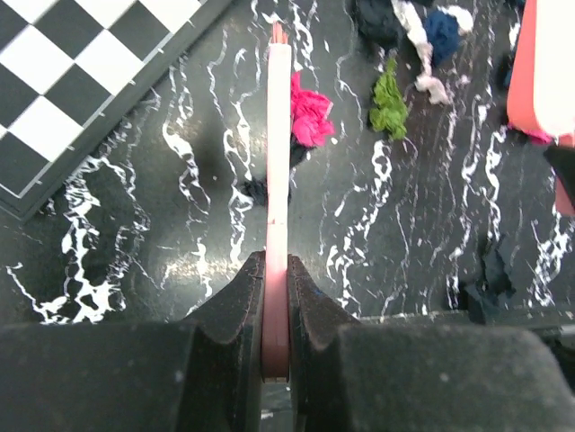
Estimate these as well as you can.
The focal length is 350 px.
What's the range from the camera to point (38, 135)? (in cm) 26.5
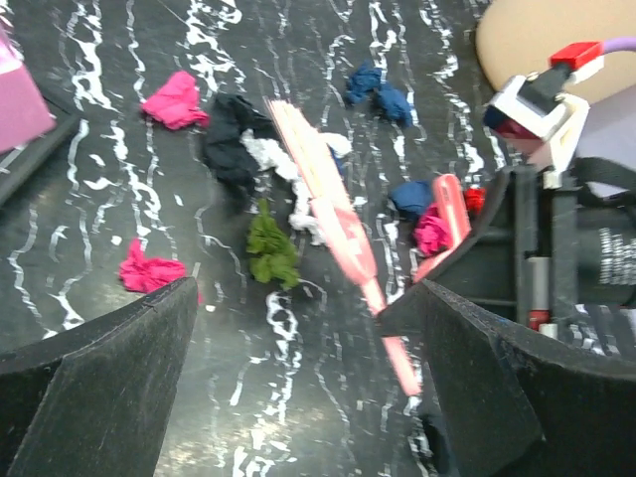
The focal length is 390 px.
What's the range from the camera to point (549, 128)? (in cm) 21.9
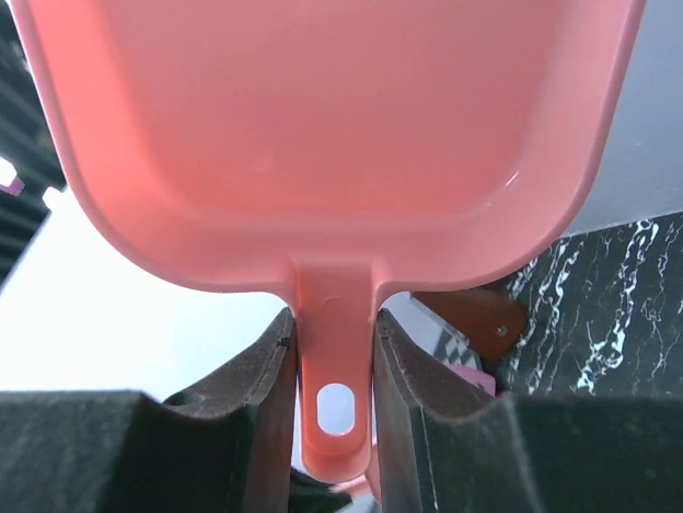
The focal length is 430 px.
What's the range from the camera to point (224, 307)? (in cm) 100.0
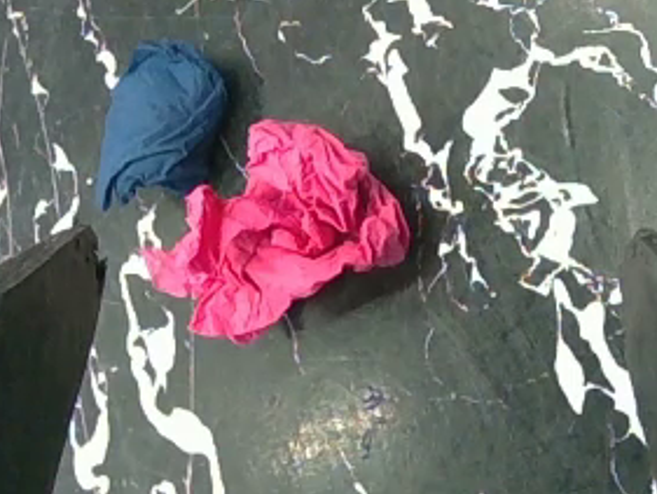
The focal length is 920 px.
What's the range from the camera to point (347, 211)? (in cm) 22.9
